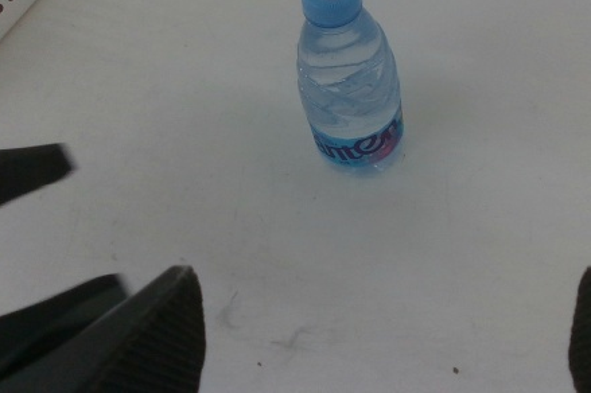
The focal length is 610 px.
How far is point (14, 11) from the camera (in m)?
0.543
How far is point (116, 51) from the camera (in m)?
0.526
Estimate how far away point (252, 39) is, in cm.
51.9
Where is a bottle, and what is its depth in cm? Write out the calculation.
Location: (350, 76)
Endpoints: (298, 78), (392, 54)
Apparent size = sqrt((392 - 298)^2 + (78 - 54)^2) = 97 px
True size: about 5.9 cm
Depth = focal length * true size / apparent size = 610 * 5.9 / 97 = 37.1 cm
